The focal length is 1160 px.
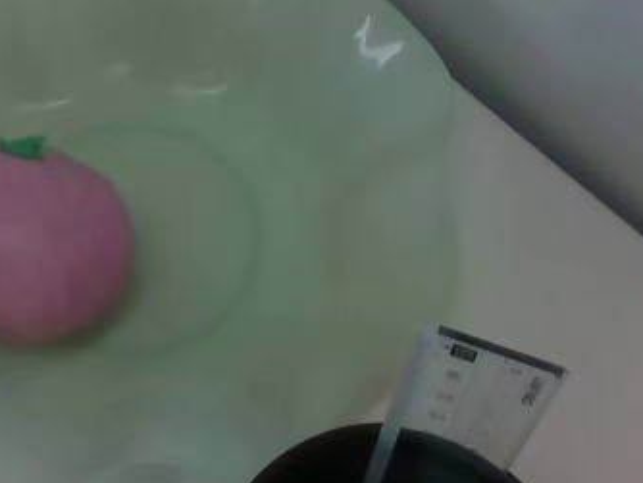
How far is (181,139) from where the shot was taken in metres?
0.42

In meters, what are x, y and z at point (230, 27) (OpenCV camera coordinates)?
(-0.033, -0.076, 0.418)

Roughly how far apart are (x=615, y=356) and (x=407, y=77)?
11.8cm

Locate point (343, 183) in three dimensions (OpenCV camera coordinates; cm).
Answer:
(0.8, -2.0, 40.7)

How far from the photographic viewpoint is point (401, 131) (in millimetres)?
391

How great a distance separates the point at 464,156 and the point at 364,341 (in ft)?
0.31

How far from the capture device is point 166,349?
1.271 feet

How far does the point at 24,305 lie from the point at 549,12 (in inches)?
7.86

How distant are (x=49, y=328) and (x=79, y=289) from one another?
0.052 ft

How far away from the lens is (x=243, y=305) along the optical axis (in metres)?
0.40

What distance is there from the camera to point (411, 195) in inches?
15.08

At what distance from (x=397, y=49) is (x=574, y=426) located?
0.453ft

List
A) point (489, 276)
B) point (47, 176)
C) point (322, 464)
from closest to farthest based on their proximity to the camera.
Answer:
point (322, 464), point (47, 176), point (489, 276)

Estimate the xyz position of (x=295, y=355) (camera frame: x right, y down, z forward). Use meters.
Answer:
(-0.009, 0.038, 0.384)

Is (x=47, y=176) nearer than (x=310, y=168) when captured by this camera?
Yes

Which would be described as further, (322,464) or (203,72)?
(203,72)

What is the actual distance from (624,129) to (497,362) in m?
0.20

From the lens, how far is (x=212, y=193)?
1.360 ft

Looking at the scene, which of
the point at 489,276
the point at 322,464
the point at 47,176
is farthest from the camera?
the point at 489,276

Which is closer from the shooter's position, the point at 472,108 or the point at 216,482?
the point at 216,482

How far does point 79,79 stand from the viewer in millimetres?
424

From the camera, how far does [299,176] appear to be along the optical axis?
0.42 m

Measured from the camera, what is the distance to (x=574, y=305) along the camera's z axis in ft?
1.34
